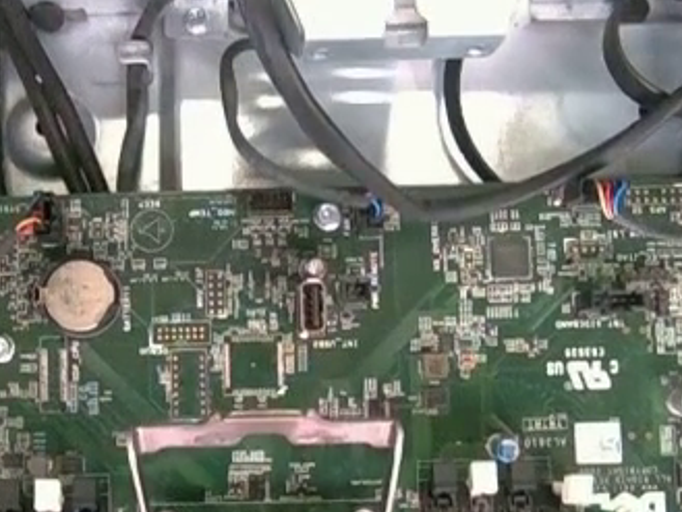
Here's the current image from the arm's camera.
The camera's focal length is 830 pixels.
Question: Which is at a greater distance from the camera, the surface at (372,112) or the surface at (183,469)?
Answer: The surface at (372,112).

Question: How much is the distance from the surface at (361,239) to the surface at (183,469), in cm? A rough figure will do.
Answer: 8cm.

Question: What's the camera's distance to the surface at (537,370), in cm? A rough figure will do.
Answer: 24cm.

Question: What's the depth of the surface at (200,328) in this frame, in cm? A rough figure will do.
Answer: 23cm.

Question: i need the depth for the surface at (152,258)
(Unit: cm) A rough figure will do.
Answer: 23cm.

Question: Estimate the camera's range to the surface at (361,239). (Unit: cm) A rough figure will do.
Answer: 24cm.

